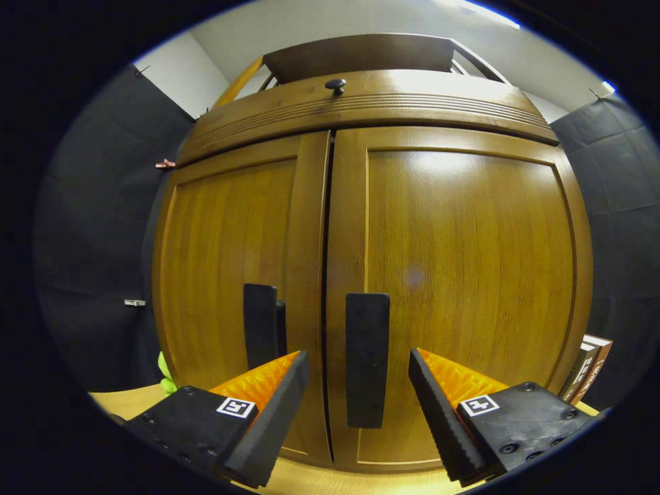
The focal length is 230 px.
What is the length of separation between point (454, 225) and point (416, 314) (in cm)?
8.9

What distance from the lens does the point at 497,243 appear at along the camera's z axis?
0.144 meters

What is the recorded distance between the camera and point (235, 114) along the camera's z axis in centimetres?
26.5

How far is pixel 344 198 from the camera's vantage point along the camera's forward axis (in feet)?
0.627

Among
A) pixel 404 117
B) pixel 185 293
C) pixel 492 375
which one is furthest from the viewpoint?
pixel 185 293

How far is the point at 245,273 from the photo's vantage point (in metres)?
0.213

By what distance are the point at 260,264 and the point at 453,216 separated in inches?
7.27

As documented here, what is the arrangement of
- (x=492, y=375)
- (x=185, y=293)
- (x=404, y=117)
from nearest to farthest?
(x=492, y=375) < (x=404, y=117) < (x=185, y=293)

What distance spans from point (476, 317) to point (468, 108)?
0.256 meters

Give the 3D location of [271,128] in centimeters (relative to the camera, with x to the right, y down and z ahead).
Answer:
(-7.9, -16.8, 23.2)

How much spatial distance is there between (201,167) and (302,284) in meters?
0.241

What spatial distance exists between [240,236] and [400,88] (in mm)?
281

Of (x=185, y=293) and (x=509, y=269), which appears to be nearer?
(x=509, y=269)

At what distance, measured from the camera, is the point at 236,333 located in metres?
0.207

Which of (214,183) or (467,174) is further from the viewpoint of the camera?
(214,183)

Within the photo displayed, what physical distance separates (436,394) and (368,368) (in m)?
0.066

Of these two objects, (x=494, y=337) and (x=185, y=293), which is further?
(x=185, y=293)

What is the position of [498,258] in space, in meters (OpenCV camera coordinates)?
(0.139, 0.009, 0.142)

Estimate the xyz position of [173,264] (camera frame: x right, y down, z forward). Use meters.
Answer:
(-0.217, 0.024, 0.245)

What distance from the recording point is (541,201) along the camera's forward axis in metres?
0.131

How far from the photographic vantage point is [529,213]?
0.445ft

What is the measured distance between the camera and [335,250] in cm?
18.7

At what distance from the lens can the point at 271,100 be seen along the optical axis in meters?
0.250
